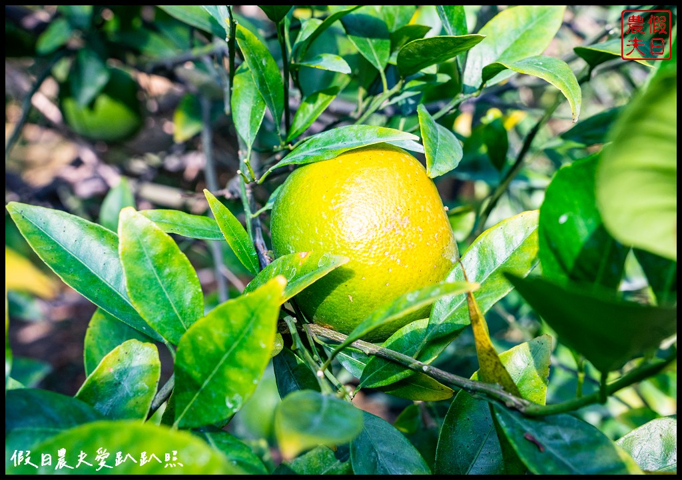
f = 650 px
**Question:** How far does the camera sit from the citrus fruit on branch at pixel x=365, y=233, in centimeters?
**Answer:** 25.6 centimeters.

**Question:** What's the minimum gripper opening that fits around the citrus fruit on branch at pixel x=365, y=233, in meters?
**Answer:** 0.071 meters.

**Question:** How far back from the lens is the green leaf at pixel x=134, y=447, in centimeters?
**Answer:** 18.2 centimeters.

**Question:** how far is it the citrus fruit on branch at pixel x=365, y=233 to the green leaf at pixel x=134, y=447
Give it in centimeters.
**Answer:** 11.7 centimeters.

